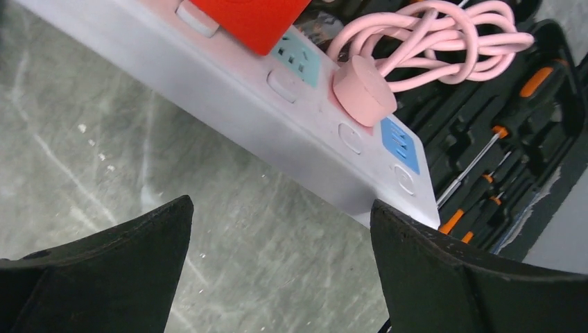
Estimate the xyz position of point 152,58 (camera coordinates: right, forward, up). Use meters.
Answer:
(-0.052, 0.110, 0.040)

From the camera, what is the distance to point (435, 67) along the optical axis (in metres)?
0.22

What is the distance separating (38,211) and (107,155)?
0.05m

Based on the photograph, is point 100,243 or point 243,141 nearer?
point 100,243

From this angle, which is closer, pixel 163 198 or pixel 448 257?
pixel 448 257

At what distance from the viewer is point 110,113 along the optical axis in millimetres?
191

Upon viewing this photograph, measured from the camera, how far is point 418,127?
25.5 centimetres

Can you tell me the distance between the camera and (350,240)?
27.7 cm

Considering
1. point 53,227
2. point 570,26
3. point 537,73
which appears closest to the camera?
point 53,227

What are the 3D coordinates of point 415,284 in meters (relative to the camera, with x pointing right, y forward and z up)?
(0.039, 0.094, -0.036)

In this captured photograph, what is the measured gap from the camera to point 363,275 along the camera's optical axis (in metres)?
0.29

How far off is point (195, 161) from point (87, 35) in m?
0.12

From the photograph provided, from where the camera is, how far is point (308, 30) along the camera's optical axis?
0.686ft

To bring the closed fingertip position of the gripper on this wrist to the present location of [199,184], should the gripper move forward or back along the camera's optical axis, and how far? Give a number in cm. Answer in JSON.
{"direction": "forward", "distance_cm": 7.0}

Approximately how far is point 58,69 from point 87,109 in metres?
0.03

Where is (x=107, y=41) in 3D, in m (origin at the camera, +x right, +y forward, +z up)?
(-0.066, 0.106, 0.045)

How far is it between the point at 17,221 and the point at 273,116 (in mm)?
182

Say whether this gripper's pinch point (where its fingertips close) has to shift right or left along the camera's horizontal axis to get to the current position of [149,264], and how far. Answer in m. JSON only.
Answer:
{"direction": "left", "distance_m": 0.044}

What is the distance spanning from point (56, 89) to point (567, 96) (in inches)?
17.61

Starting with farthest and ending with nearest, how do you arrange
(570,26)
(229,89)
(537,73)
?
(570,26) > (537,73) > (229,89)

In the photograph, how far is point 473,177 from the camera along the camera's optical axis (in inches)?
11.20

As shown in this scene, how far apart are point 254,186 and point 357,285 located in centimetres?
14.6

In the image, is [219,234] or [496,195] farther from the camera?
[496,195]

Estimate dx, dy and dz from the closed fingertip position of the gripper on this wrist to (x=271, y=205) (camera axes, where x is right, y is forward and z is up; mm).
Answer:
(-11, 93, -12)

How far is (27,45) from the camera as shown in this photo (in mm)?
171

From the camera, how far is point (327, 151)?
5.21 inches

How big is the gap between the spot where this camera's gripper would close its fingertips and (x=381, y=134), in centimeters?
7.0
